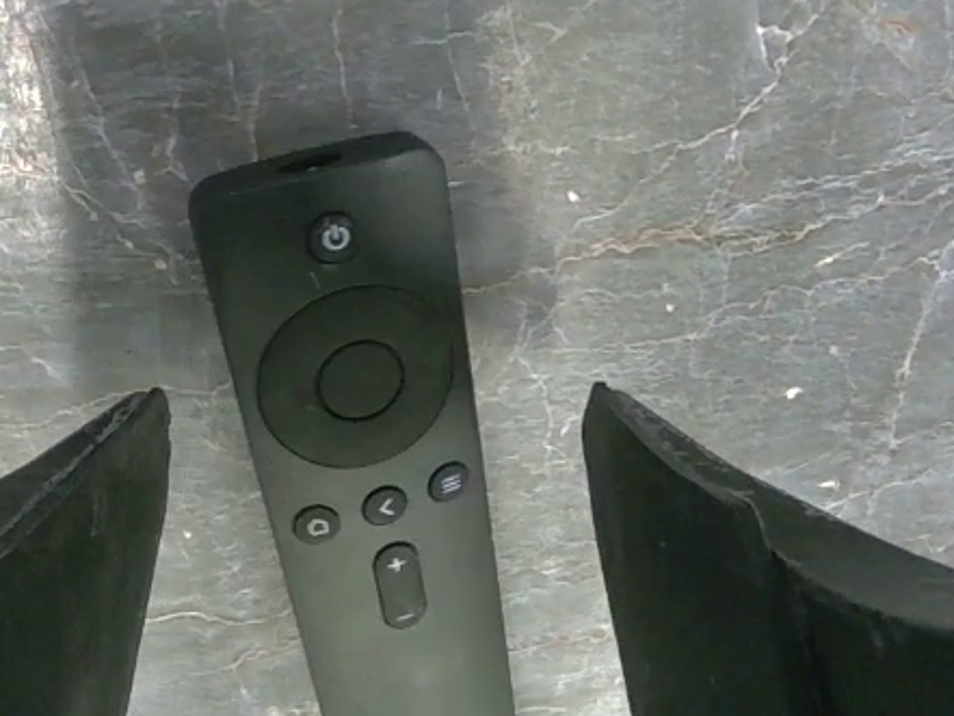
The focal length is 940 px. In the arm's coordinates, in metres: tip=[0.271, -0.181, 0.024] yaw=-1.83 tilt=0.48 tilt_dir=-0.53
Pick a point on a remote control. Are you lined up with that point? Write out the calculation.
Remote control: at (321, 221)
Going straight down, the gripper lands at: (376, 418)
Offset right in the picture ≈ -0.008 m
Offset up in the picture ≈ 0.034 m
Picture right, in the arm's axes = (cos(yaw), sin(yaw)) = (cos(-1.83), sin(-1.83)) = (-0.256, -0.967)
Picture up, in the arm's axes = (-sin(yaw), cos(yaw)) = (0.967, -0.256)
Move = offset right * picture right + offset up * picture up = -0.008 * (-0.256, -0.967) + 0.034 * (0.967, -0.256) = (0.035, -0.001) m
Goal = tip + move = (0.271, -0.181) + (0.035, -0.001) = (0.306, -0.182) m
Length of the move = sqrt(0.035^2 + (-0.001)^2) = 0.035 m
Lined up (within 0.02 m)? 0.035 >= 0.02, so no
